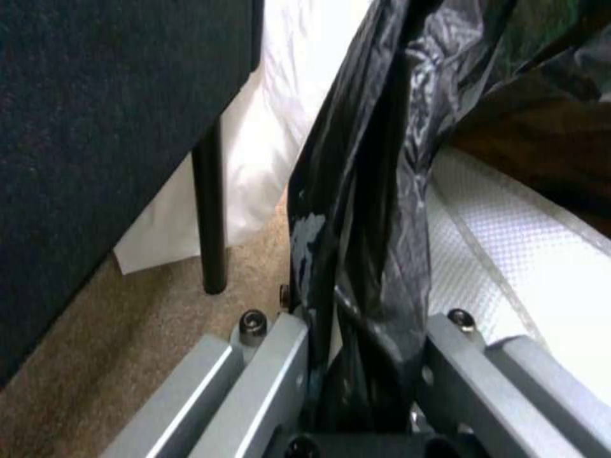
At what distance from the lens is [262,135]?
10.63 inches

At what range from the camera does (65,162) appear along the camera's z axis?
9.3 cm

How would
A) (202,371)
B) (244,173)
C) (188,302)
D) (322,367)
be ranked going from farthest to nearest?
(188,302) → (244,173) → (322,367) → (202,371)

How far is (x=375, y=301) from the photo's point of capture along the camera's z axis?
0.080 m

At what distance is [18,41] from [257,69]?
0.173 m

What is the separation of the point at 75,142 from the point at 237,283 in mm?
266

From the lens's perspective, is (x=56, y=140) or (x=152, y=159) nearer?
(x=56, y=140)

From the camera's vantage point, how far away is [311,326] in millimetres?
92

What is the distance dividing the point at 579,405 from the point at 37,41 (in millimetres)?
140

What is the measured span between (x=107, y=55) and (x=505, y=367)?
0.433 feet

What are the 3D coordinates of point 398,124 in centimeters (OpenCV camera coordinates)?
(2.3, -2.0, 7.7)

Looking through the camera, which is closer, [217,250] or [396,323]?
[396,323]

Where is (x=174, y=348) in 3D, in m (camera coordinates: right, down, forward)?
(-0.129, 0.087, 0.303)

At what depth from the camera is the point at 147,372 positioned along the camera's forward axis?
0.288 m

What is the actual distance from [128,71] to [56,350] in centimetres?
27.3

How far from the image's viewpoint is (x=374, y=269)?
0.080 meters

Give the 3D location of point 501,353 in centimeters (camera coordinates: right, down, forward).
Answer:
(4.9, 2.3, 7.7)

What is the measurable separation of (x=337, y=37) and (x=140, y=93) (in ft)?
0.363

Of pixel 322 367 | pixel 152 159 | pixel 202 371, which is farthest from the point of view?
pixel 152 159

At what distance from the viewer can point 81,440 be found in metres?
0.251

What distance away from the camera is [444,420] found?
8.1 centimetres

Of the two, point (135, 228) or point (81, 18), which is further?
point (135, 228)

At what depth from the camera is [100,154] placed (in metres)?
0.105
